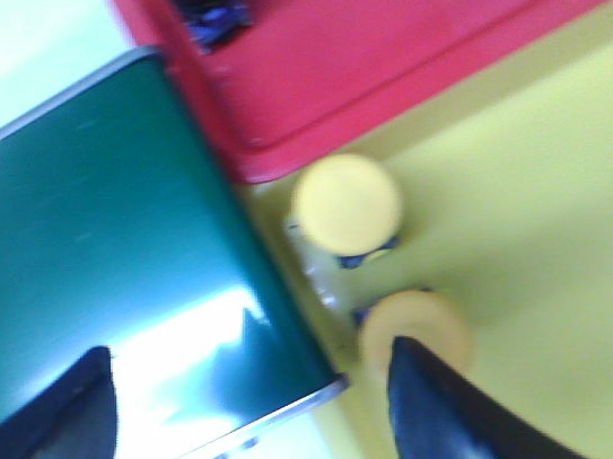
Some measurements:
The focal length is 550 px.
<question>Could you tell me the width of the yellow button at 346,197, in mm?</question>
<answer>37 millimetres</answer>
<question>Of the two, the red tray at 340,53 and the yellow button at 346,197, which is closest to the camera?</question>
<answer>The yellow button</answer>
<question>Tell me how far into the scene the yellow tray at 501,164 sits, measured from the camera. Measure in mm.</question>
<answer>267 millimetres</answer>
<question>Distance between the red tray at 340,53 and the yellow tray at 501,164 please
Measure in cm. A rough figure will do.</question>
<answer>10 centimetres</answer>
